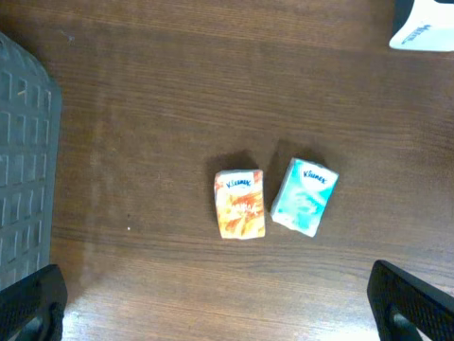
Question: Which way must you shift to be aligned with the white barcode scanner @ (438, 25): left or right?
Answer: right

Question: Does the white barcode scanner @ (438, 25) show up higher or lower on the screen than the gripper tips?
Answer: higher

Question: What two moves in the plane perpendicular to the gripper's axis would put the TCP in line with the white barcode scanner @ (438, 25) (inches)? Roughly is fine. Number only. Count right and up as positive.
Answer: 9, 3

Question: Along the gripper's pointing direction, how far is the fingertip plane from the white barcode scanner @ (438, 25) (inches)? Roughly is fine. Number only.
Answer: 10

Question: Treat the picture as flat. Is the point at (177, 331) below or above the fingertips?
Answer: below

